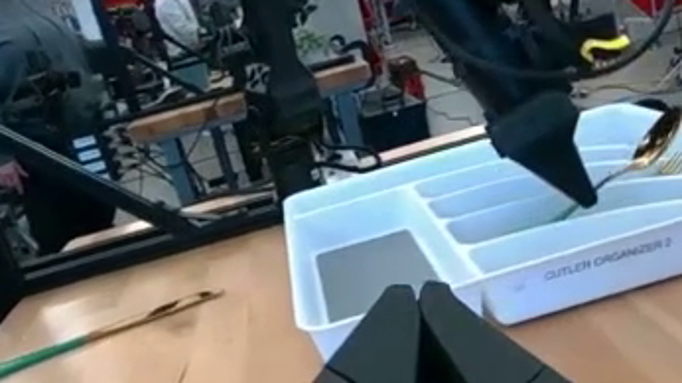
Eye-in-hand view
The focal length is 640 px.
What lateral offset separates the tray at (434, 220) from the gripper's fingertips? Answer in mm.
right 52 mm
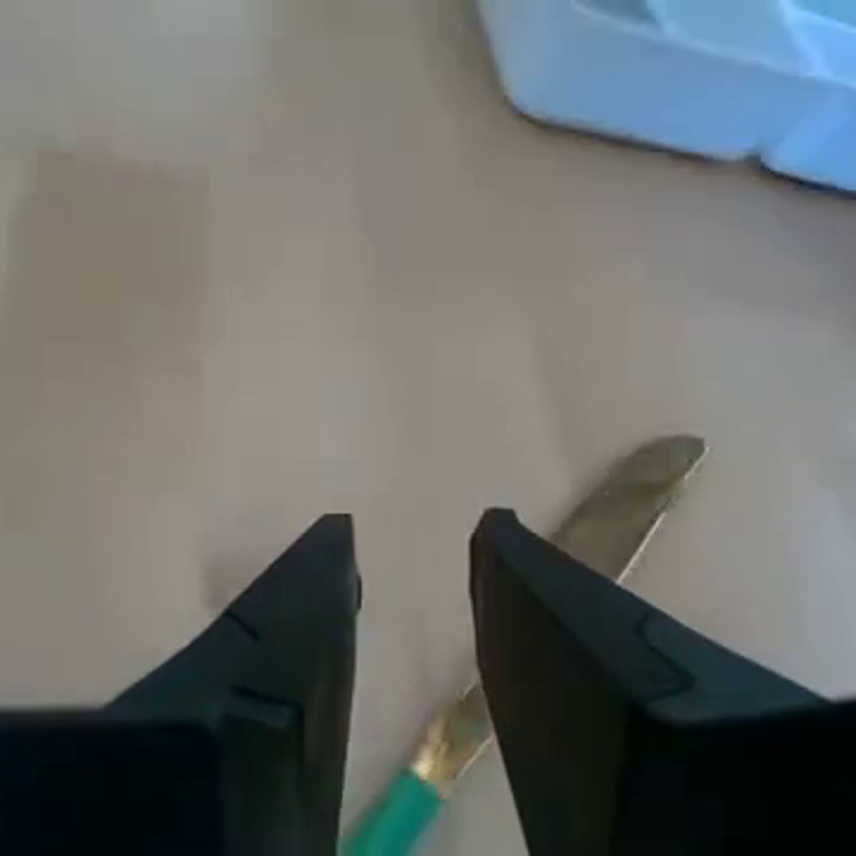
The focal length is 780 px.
What lateral offset separates the knife at (609, 526) from the gripper's fingertips? Answer in mm.
right 58 mm
